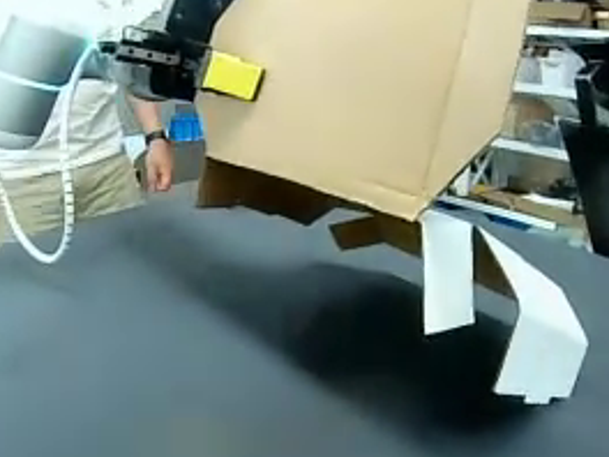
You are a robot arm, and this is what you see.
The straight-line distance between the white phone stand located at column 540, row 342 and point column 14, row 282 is 56 cm.
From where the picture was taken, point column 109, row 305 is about 43 cm away.
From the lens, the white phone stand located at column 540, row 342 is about 21 cm away.
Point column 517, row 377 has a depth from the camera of 20 cm.
